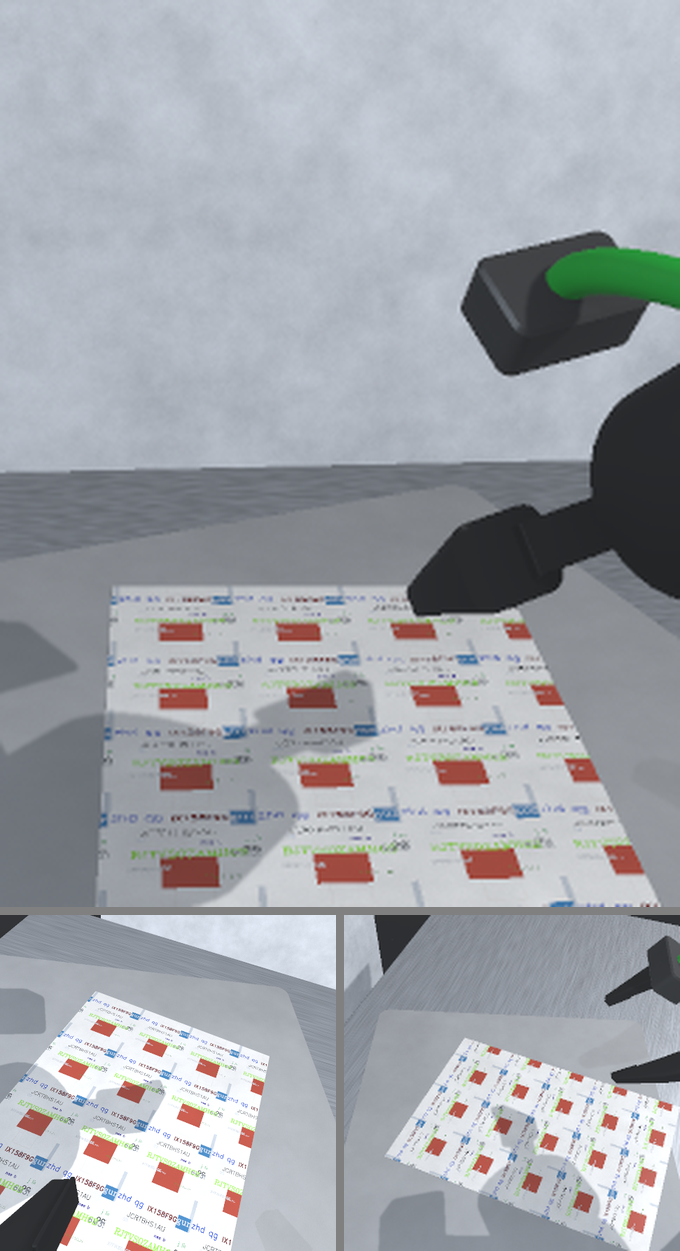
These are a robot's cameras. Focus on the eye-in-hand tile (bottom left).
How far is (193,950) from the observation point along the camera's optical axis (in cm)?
38.6

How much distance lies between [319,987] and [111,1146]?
360mm

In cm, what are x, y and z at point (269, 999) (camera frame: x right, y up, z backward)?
(13.3, 10.9, -35.0)

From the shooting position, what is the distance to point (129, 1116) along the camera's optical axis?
236 millimetres

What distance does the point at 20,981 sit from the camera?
1.004ft

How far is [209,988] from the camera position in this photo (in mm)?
345

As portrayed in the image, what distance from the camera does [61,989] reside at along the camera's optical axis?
30.8 cm

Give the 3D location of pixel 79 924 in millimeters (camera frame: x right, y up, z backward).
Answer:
(-122, 219, -380)

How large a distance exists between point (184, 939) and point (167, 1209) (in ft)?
1.873

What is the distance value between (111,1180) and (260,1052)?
202 millimetres

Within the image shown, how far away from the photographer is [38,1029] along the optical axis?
274 mm

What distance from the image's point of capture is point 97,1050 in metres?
0.270

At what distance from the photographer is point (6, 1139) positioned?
0.213 metres

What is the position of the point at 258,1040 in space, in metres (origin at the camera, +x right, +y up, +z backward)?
(0.103, 0.048, -0.307)

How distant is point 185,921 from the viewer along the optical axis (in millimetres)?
564
